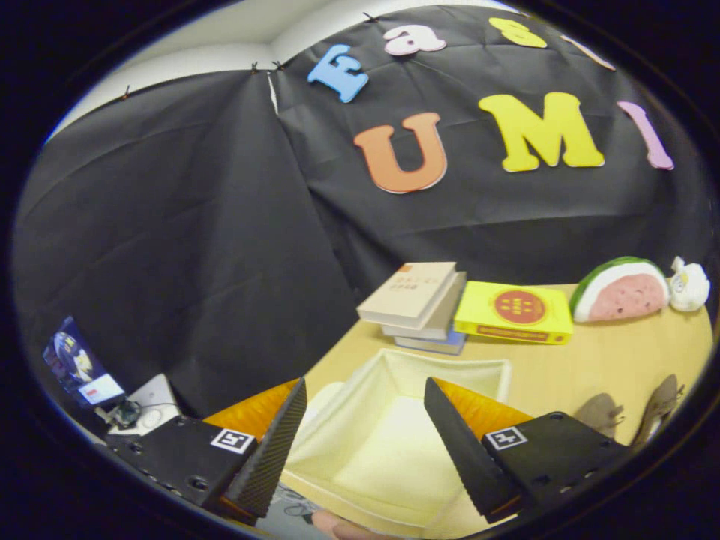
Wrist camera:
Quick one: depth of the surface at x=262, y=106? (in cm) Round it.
The camera sees the surface at x=262, y=106 at a depth of 87 cm.
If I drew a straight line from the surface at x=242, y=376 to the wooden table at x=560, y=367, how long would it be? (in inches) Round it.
The distance from the surface at x=242, y=376 to the wooden table at x=560, y=367 is 40 in.
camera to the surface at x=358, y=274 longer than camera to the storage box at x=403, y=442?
yes
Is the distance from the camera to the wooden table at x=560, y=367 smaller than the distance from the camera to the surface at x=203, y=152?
yes
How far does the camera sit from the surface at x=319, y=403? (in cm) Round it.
In camera coordinates, the surface at x=319, y=403 has a depth of 42 cm.
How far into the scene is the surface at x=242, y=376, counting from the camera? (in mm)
From the lens, the surface at x=242, y=376 is about 780 mm away.
